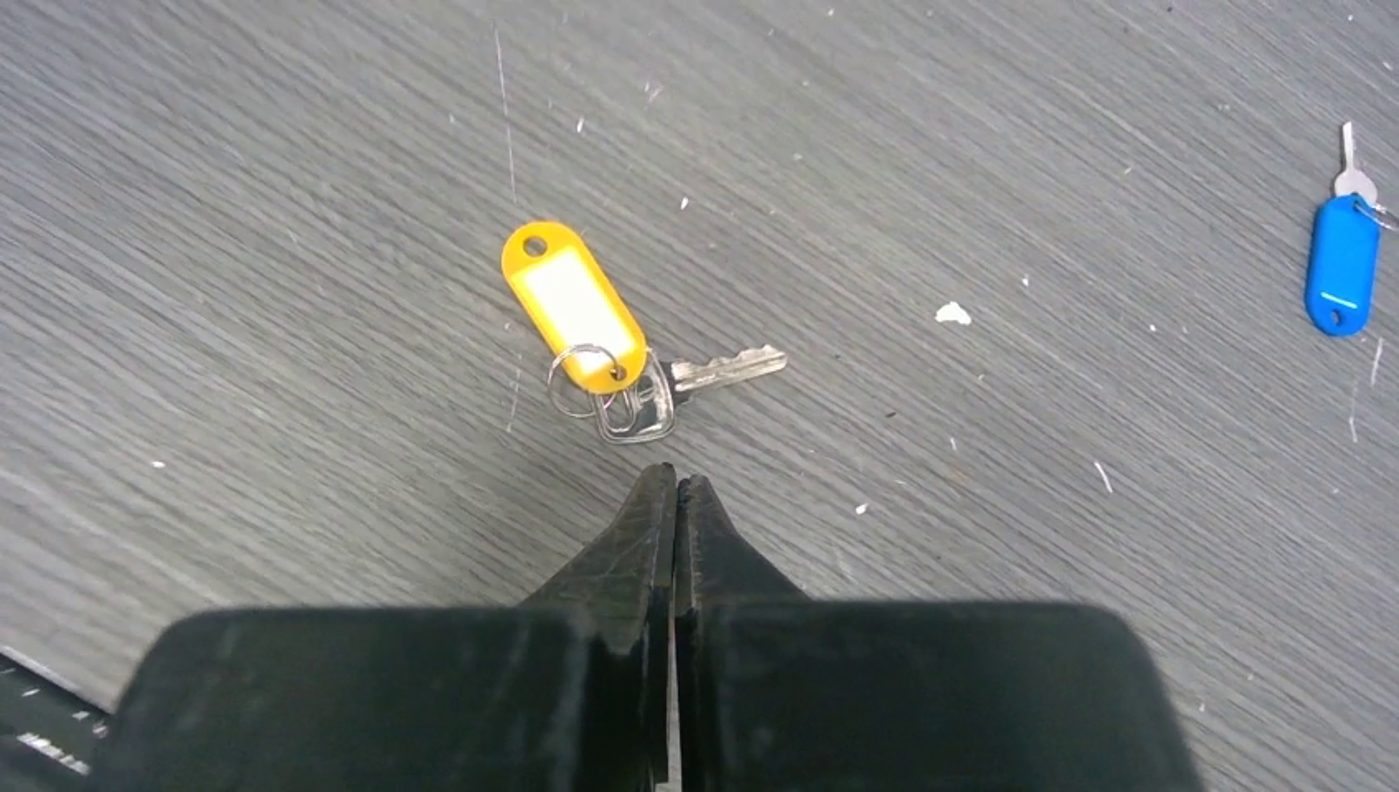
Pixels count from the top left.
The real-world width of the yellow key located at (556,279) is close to 2cm.
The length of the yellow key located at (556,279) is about 5cm.
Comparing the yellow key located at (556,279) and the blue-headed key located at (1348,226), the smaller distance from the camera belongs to the yellow key.
